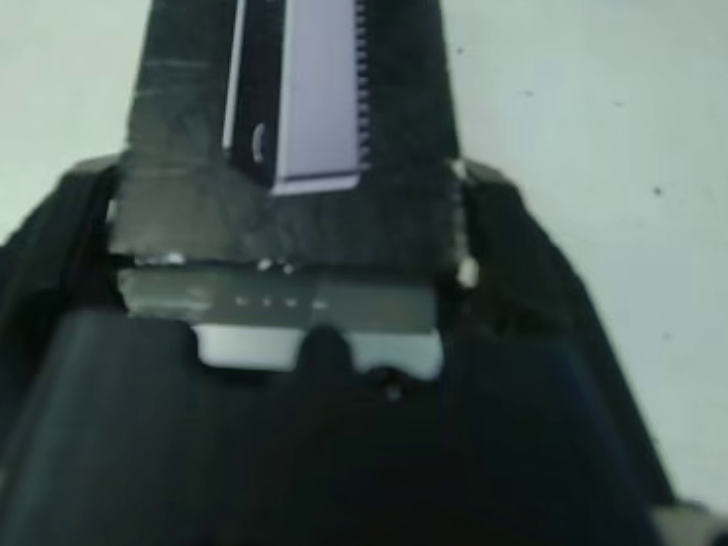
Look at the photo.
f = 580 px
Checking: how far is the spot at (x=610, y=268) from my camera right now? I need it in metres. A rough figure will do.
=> 0.24
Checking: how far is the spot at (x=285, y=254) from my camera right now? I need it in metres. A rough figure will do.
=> 0.09
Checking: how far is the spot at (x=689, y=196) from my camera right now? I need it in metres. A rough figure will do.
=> 0.27
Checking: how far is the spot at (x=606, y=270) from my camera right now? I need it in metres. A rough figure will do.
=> 0.24
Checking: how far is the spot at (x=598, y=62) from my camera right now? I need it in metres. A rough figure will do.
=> 0.29
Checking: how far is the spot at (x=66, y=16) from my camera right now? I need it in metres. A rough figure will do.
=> 0.23
